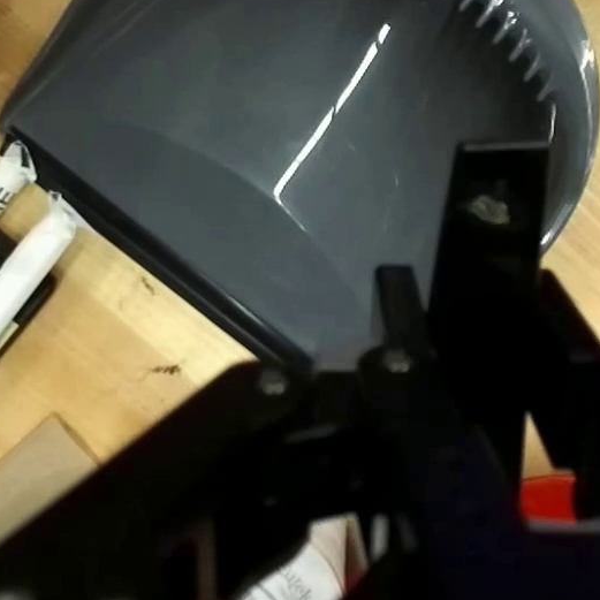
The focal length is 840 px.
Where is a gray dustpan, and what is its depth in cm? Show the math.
Location: (320, 28)
Edges: (11, 100), (598, 87)
Size in pixels = sqrt((598 - 11)**2 + (100 - 87)**2) = 587 px
Real size ~ 25.3 cm
Distance from the camera = focal length * real size / size in pixels = 840 * 25.3 / 587 = 36.2 cm
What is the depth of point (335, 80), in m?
0.377
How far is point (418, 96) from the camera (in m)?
0.376
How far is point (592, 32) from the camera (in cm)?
37.9
